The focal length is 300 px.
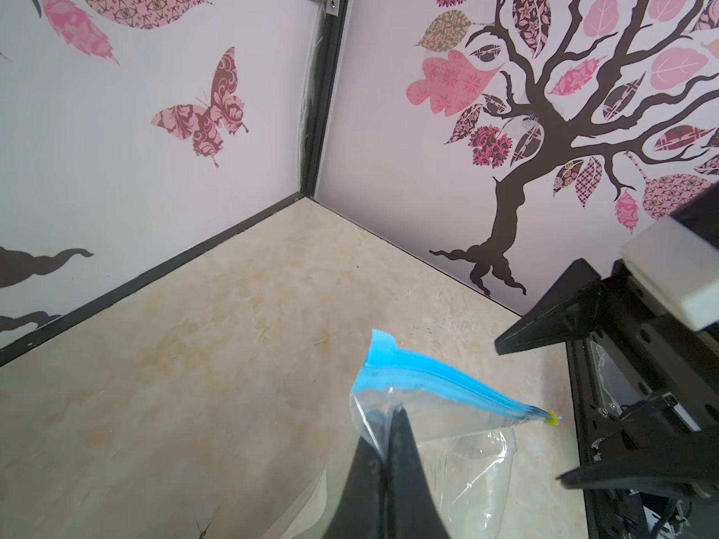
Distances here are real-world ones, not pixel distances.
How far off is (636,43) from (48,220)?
2.840 ft

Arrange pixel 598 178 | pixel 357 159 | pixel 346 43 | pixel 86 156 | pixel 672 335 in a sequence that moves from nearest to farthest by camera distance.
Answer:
pixel 672 335, pixel 86 156, pixel 598 178, pixel 346 43, pixel 357 159

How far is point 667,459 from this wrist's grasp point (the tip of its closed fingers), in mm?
143

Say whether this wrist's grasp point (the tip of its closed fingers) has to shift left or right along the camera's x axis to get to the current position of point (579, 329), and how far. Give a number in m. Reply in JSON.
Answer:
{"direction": "right", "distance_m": 0.153}

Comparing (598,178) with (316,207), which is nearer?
(598,178)

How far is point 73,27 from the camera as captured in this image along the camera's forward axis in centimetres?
33.0

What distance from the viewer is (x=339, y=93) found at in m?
0.697

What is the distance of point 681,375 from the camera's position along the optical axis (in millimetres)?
142

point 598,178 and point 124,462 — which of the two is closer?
point 124,462

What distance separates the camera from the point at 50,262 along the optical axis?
0.416 m

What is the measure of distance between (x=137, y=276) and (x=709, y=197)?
0.647m

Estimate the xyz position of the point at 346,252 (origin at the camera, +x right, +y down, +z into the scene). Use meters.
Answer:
(-0.025, -0.037, 0.669)

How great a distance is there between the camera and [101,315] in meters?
0.440

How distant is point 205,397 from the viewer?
396mm

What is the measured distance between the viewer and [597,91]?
1.567 ft

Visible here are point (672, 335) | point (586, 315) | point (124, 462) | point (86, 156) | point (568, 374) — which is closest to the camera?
point (672, 335)

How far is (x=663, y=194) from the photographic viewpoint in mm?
498

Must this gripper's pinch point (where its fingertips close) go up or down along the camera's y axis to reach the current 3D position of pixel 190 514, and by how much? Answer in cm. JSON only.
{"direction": "down", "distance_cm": 17.7}

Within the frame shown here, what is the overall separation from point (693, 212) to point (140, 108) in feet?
1.842

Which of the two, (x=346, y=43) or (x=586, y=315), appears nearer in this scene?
(x=586, y=315)

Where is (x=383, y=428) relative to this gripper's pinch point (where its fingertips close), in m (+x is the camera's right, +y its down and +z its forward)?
(0.000, -0.007, -0.013)

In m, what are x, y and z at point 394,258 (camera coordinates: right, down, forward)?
(0.084, -0.026, 0.699)

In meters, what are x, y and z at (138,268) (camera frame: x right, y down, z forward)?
(-0.357, -0.003, 0.518)

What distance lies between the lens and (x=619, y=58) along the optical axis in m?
0.447

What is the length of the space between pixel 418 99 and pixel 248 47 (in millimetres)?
333

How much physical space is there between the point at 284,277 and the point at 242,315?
0.346 ft

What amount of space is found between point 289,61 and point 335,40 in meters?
0.112
